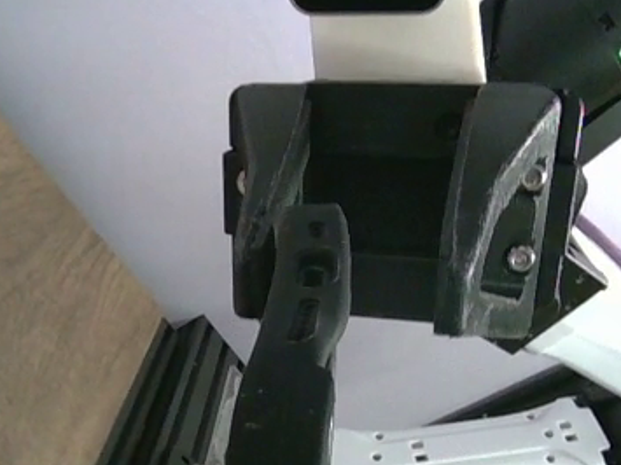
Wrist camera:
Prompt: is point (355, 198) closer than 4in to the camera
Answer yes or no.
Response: No.

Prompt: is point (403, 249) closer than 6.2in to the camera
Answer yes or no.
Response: No.

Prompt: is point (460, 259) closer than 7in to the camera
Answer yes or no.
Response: Yes.

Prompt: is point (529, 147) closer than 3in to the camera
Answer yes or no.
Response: No.

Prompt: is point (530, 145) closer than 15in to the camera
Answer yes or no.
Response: Yes.

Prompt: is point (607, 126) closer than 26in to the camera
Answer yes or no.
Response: Yes.

